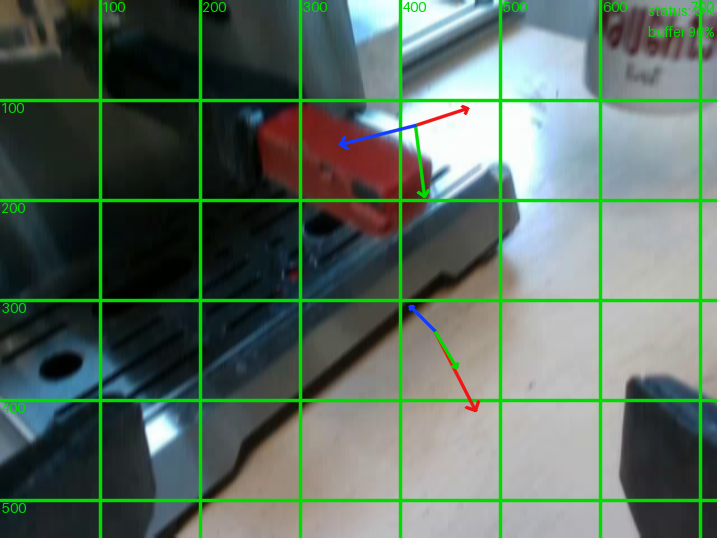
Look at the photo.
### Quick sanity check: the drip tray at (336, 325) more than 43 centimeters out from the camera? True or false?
False.

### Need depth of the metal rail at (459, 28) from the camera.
Maybe 65.1 centimeters.

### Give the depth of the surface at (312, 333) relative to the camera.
Maybe 32.8 centimeters.

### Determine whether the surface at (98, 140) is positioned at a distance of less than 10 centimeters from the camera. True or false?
False.

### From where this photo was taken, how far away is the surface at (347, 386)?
The depth is 36.3 centimeters.

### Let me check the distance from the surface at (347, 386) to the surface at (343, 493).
approx 6.4 centimeters

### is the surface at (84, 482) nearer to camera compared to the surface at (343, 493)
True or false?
True.

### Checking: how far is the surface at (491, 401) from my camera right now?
It's about 35.0 centimeters away.

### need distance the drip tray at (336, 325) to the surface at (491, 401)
Close to 8.9 centimeters.

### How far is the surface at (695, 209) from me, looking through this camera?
The depth is 46.4 centimeters.

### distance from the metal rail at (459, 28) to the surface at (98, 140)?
About 41.8 centimeters.

